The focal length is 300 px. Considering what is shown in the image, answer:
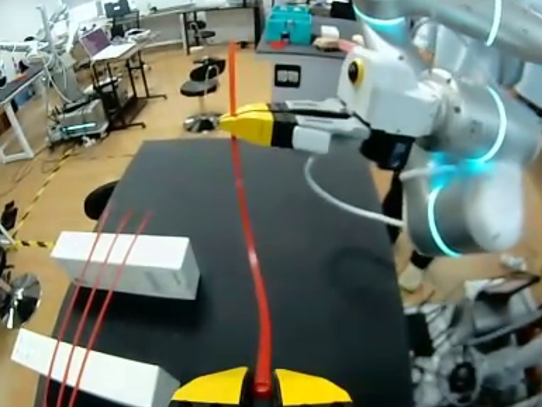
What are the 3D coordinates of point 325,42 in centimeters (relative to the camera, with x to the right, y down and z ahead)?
(32.9, -98.5, 160.8)

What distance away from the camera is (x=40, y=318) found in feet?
3.936

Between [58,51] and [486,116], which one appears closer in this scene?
[486,116]

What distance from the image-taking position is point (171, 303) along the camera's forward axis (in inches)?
19.95

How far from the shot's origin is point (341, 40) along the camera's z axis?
172.2 cm

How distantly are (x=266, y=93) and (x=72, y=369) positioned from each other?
9.988ft

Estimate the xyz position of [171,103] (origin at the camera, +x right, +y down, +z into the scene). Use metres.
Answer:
(-1.016, -1.057, 2.852)

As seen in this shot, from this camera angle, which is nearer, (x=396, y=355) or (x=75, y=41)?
(x=396, y=355)

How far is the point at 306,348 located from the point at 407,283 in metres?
1.135

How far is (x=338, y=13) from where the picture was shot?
309.0 centimetres

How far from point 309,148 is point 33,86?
229.63 inches

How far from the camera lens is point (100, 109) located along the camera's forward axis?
2307 mm

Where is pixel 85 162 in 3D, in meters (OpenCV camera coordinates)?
(-1.567, -0.396, 2.176)

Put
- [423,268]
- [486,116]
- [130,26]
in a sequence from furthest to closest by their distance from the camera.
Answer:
[130,26], [423,268], [486,116]

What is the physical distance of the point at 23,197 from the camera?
1.896 meters

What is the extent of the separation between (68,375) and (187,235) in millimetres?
381

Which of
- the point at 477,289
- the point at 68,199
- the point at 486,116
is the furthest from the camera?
the point at 68,199

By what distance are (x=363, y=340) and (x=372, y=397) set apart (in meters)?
0.106

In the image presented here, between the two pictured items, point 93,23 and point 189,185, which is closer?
point 189,185

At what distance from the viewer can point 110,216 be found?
0.663 metres

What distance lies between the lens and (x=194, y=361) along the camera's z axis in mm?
432

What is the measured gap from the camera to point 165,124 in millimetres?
2552

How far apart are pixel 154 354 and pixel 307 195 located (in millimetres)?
488
